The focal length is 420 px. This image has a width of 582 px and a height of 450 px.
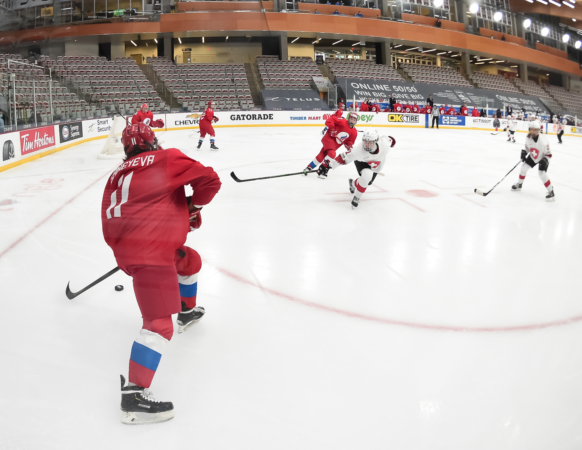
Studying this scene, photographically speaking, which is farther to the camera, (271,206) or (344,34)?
(344,34)

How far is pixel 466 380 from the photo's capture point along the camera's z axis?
8.17 feet

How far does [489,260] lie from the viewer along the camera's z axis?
453 cm

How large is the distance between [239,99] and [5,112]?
14.3 m

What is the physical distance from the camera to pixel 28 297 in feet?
11.6

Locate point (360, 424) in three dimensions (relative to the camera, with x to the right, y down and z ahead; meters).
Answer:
(0.36, 1.03, 2.14)

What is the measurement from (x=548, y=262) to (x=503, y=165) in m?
7.42

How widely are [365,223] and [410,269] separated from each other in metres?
1.61

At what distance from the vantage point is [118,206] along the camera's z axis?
7.04 feet

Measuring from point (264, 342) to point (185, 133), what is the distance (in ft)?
55.0

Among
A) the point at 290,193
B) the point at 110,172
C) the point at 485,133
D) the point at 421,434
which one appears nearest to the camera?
the point at 421,434

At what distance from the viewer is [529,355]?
8.96 feet

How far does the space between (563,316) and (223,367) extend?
2.67m

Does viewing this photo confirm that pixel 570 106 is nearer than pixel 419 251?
No

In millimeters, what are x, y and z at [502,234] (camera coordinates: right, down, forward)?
(2745, 121, 5391)

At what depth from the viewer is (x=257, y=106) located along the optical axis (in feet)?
72.8

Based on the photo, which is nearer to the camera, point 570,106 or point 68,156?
point 68,156

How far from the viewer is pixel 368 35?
29.2 m

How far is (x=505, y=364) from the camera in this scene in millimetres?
2645

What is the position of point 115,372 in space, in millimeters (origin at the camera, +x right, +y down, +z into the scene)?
(-1077, 905, 2553)

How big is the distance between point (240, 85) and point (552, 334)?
2367 cm

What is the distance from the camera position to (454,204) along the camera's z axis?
683cm

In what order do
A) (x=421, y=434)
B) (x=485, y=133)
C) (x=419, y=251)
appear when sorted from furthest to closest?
(x=485, y=133)
(x=419, y=251)
(x=421, y=434)
